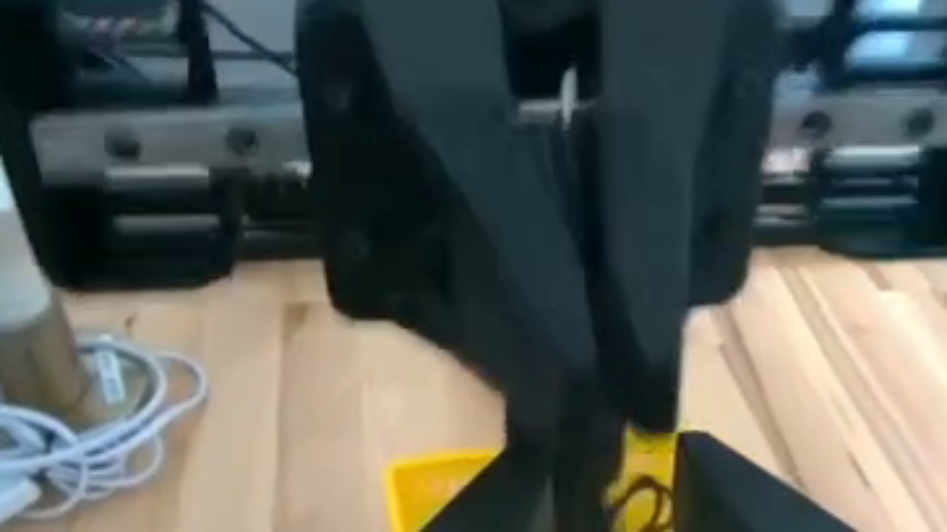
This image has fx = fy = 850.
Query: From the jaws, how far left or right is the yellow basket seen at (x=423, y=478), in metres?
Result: left by 0.062
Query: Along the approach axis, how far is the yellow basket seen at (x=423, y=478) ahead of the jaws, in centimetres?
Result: 24.2
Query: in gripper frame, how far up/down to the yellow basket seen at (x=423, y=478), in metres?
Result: down by 0.147
